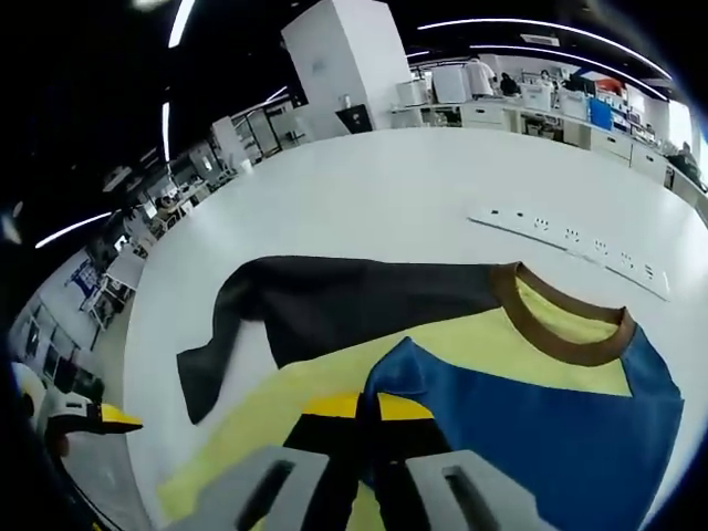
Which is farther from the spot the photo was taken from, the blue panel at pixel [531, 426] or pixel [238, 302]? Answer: Pixel [238, 302]
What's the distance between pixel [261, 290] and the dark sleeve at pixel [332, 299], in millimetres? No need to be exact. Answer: 82 mm
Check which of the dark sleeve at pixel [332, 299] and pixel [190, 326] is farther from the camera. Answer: Pixel [190, 326]
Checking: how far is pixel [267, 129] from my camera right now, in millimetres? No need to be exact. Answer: 4690 mm
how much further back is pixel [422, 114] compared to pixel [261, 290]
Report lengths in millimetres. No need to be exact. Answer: 1989 mm
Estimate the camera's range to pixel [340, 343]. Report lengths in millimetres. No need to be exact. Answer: 181 mm
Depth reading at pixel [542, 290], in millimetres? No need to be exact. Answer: 158 mm
